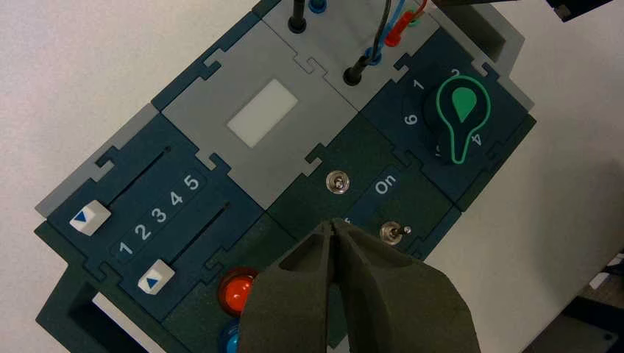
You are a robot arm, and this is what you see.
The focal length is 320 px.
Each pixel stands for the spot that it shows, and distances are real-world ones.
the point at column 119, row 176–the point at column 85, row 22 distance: 194 mm.
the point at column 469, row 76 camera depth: 226 mm.
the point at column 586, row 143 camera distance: 355 mm.
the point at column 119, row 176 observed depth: 210 mm.
